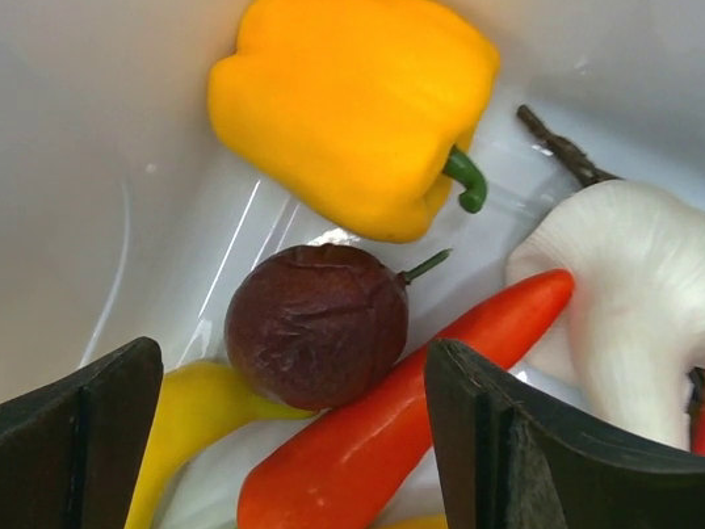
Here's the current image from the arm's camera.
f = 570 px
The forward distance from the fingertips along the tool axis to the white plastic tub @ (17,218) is 16 millimeters.
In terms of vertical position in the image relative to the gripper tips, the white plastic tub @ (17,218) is further up.
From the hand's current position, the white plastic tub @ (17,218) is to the left.
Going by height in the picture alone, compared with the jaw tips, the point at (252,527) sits lower.
